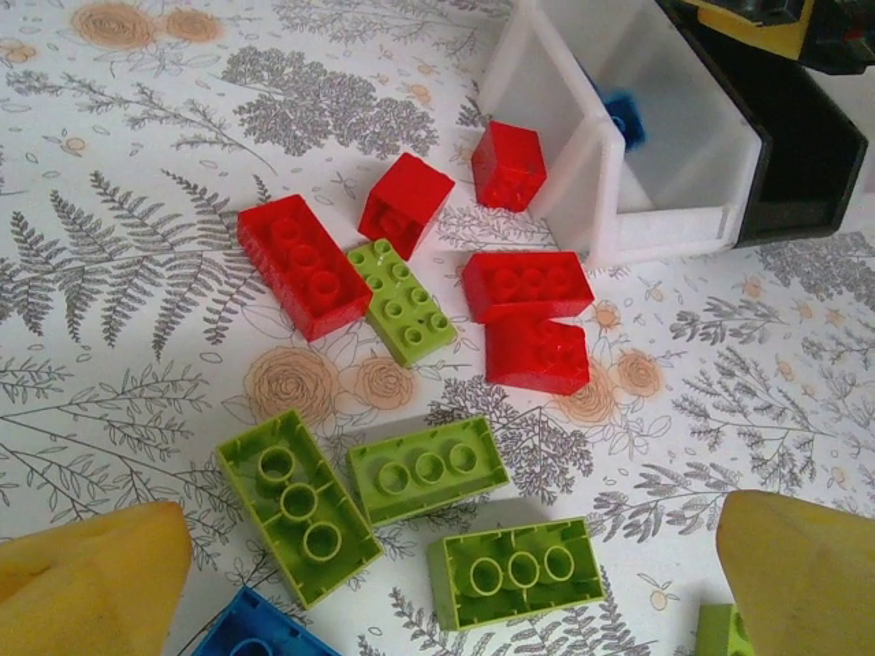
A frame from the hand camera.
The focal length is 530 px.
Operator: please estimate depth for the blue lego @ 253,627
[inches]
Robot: Maybe 6.8in.
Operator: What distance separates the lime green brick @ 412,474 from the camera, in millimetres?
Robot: The depth is 220mm.
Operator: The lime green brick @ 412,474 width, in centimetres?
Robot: Close to 3.1cm.
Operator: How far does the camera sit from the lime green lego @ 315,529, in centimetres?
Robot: Its depth is about 18.9cm.
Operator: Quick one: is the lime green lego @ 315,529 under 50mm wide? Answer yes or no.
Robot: yes
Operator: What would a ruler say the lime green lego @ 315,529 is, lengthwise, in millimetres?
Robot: Looks like 64mm.
